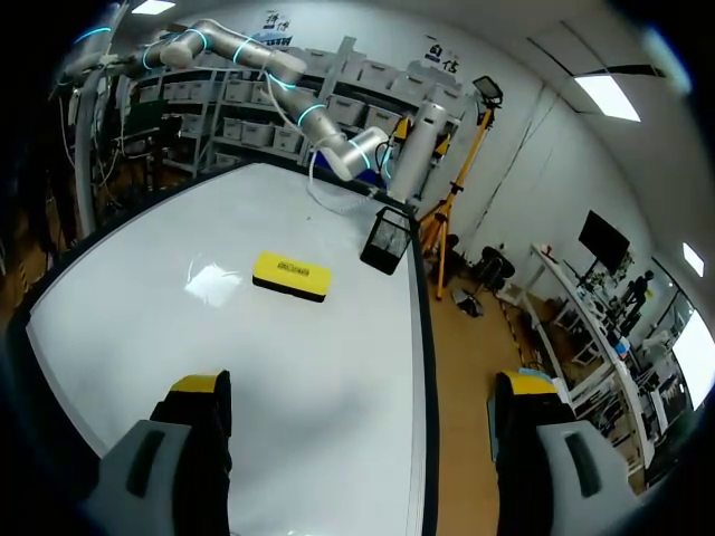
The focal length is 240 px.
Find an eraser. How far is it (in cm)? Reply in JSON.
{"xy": [292, 276], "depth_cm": 31.2}
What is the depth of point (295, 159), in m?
1.957
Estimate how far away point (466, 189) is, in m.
2.347
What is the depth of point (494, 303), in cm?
225.7
